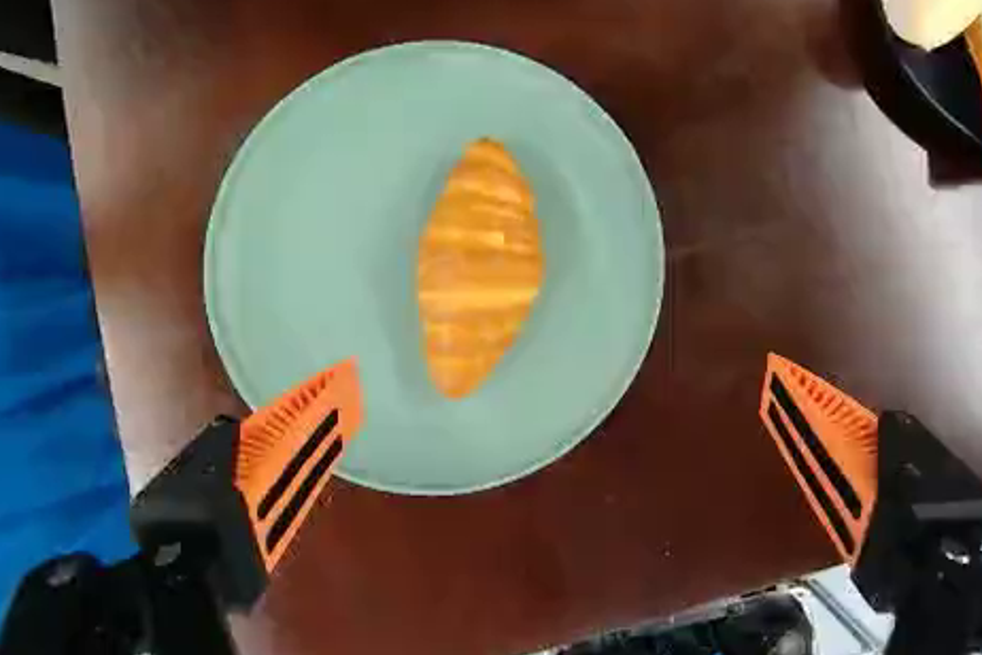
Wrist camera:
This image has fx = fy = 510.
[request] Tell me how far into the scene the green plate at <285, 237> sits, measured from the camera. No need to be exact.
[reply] Its depth is about 29 centimeters.
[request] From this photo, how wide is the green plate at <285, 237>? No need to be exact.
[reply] Around 26 centimeters across.
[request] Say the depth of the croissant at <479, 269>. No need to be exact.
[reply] Approximately 26 centimeters.
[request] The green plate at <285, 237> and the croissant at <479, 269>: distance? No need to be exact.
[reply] roughly 12 centimeters
